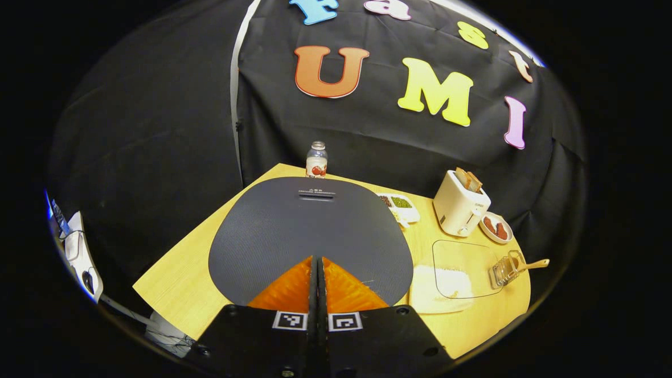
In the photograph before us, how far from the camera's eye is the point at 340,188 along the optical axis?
274 mm

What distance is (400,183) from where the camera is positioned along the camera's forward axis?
81.2cm

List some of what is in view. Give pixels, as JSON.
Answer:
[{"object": "wire chopstick holder", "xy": [505, 269]}, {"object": "wooden spoon", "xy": [532, 265]}, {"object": "clear rice tray", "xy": [458, 262]}]

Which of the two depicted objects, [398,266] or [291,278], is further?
[398,266]

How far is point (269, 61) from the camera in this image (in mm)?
587

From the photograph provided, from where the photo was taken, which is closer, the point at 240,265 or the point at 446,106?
the point at 240,265

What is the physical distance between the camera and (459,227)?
0.46 metres

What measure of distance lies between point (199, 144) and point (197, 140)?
0.02 meters

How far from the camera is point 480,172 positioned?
689 mm

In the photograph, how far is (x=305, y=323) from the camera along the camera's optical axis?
0.189 feet

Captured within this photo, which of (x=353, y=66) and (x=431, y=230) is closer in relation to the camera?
(x=431, y=230)

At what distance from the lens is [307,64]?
23.72 inches

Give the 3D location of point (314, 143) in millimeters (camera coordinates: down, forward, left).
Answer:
(-154, 526, 63)

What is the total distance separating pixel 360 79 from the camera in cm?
62.3

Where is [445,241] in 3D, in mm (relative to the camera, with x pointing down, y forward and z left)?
(179, 464, -336)

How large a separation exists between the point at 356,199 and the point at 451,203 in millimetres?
411

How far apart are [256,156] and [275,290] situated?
2.977 feet

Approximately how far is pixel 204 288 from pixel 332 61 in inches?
37.10
